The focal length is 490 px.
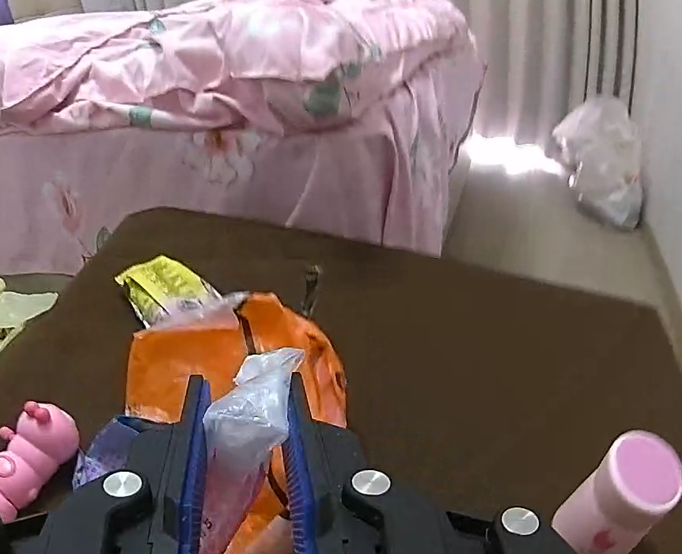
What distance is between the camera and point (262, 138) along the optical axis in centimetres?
49.7

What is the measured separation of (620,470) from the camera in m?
0.193

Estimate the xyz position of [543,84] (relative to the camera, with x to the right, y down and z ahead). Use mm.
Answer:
(917, -815, 1894)

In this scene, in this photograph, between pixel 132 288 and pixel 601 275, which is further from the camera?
pixel 601 275

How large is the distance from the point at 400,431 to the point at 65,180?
1.989 feet

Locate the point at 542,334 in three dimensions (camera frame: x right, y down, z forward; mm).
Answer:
(167, 46, 376)

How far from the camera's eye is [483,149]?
209.8cm

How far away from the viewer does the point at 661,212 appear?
4.479 feet

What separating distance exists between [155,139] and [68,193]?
0.212m

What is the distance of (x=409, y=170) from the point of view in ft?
1.811

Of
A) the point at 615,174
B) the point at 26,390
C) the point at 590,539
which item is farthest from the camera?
the point at 615,174

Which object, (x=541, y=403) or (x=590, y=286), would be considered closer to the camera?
(x=541, y=403)

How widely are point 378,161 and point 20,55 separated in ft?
1.747

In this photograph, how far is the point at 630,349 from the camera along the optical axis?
368 millimetres

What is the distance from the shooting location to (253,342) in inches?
10.63

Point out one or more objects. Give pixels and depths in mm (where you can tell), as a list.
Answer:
- orange bag (233, 362)
- white bag (601, 165): 1504 mm
- small yellow wrapper (167, 286): 343 mm
- pink bottle (619, 497): 184 mm
- brown table (479, 355): 350 mm
- purple wrapper (107, 449)

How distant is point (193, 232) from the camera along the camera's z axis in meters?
0.455

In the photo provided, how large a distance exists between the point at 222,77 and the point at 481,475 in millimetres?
455
